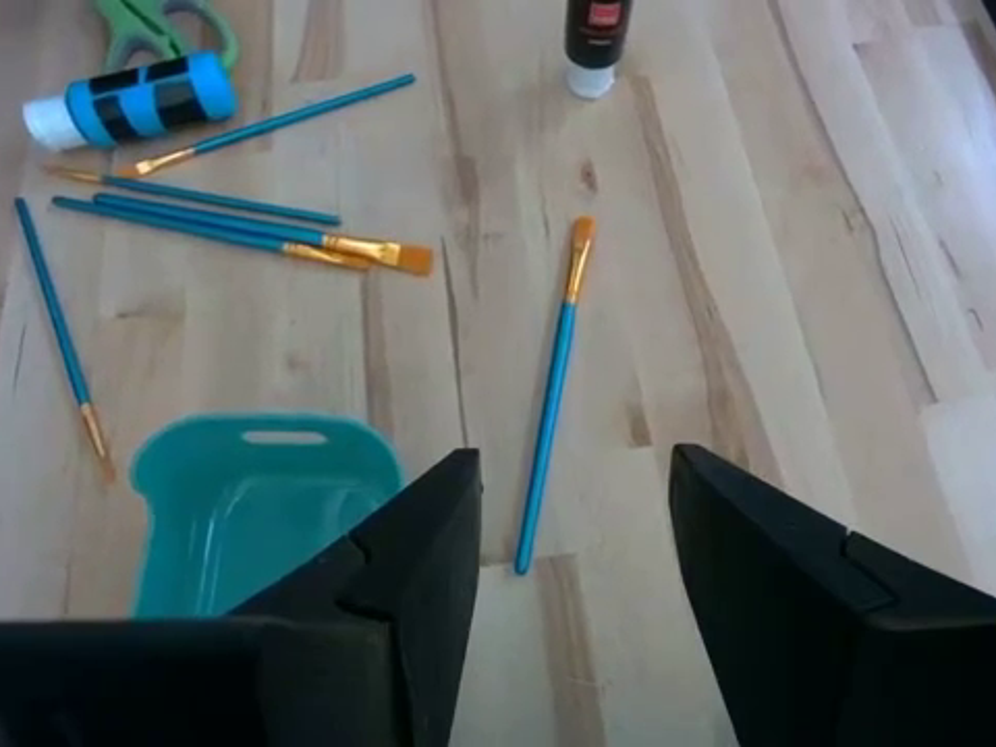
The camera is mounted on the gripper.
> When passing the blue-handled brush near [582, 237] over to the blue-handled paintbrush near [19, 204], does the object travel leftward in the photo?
yes
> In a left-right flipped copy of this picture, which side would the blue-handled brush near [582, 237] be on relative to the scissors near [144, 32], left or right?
left
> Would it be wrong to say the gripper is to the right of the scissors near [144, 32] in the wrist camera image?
no
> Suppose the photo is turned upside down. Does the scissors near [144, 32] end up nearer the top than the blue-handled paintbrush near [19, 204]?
no
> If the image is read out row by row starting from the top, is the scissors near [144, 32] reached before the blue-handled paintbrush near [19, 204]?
yes
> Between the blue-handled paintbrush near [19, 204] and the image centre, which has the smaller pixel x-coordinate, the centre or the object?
the object
